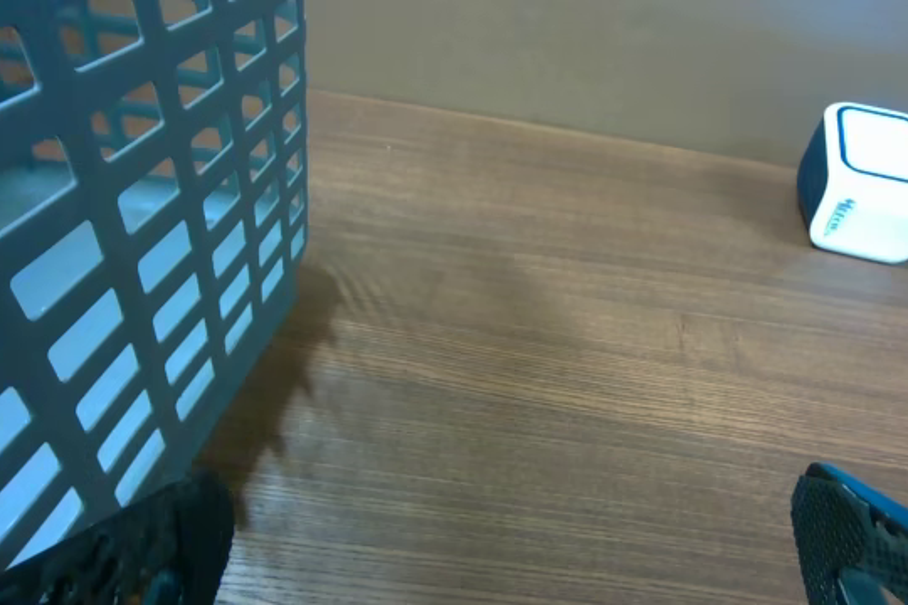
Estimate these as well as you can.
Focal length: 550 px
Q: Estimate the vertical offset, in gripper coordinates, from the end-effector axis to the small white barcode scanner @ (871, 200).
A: 4.2 cm down.
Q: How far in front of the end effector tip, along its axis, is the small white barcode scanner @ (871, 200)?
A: 34.7 cm.
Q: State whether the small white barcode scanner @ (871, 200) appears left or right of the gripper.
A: Right.
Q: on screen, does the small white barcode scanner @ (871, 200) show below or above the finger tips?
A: Above.
